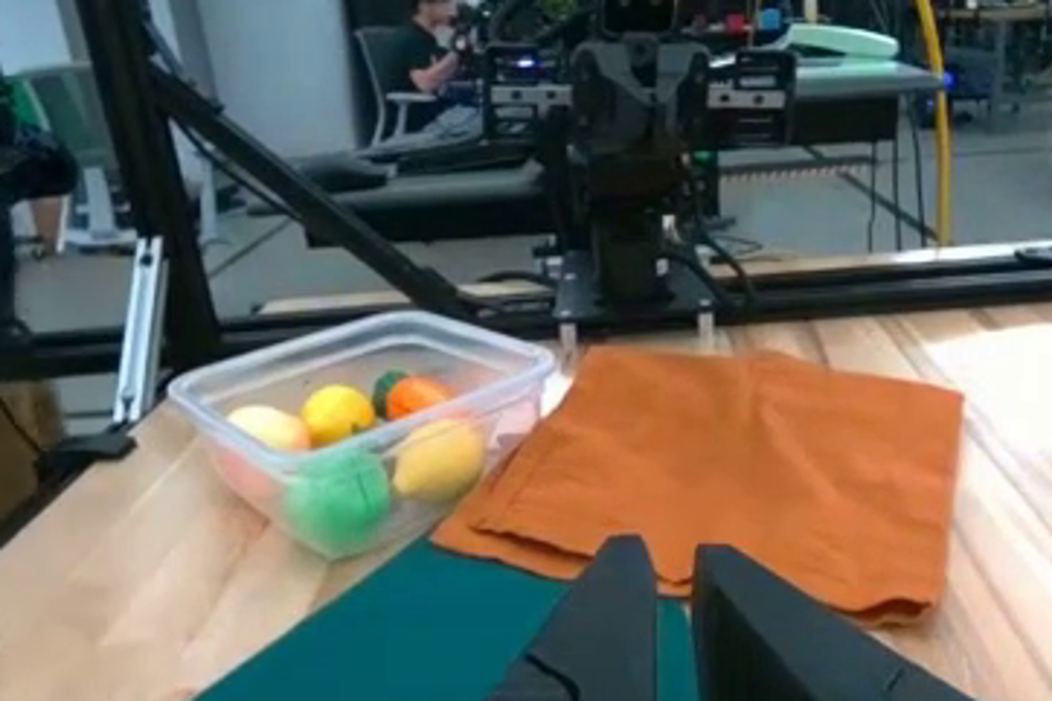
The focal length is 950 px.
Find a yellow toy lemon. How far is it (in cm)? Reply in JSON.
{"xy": [440, 455], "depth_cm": 48.3}
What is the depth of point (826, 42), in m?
1.018
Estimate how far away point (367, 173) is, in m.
1.140
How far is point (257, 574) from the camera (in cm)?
46.6
